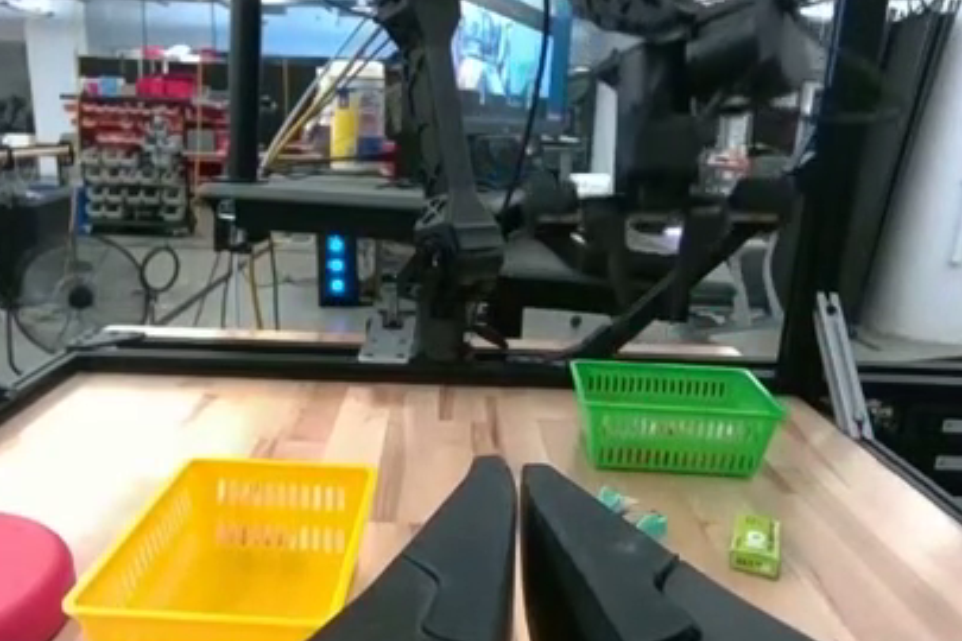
1. After a pan to centre the small green staple box at pixel column 758, row 530 that goes twice as far as needed, on which side of centre does the small green staple box at pixel column 758, row 530 end up, left or right? Format: JSON
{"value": "left"}
2. If the photo were mistakenly rotated 180 degrees and then flipped left-to-right, which side of centre would the small green staple box at pixel column 758, row 530 be on, left or right? Format: JSON
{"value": "right"}
